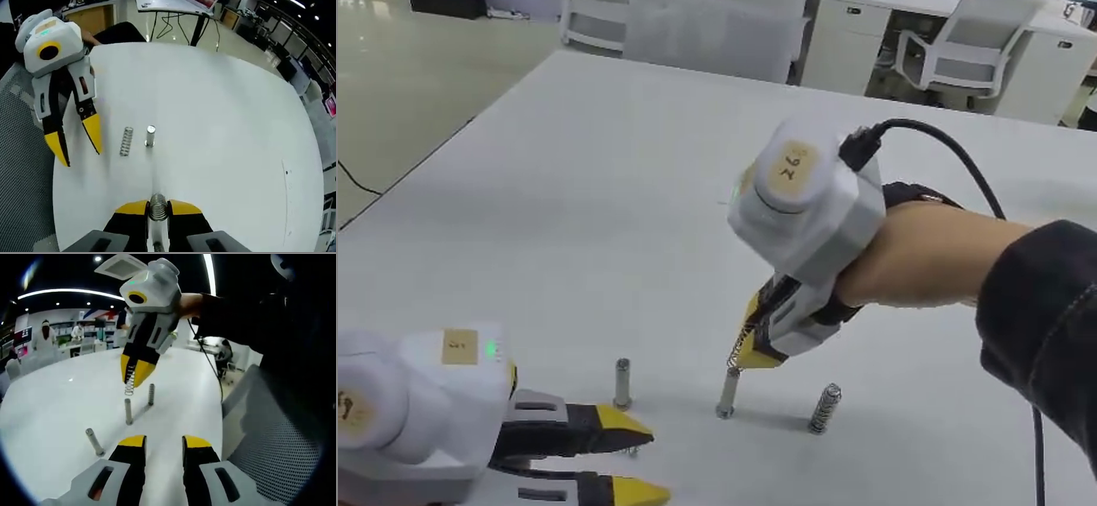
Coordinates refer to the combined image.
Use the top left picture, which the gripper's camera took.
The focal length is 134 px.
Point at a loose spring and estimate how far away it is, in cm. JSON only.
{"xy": [126, 141], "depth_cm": 23.2}
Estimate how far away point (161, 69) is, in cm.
31.8
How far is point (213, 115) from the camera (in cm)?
27.4
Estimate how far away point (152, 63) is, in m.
0.328
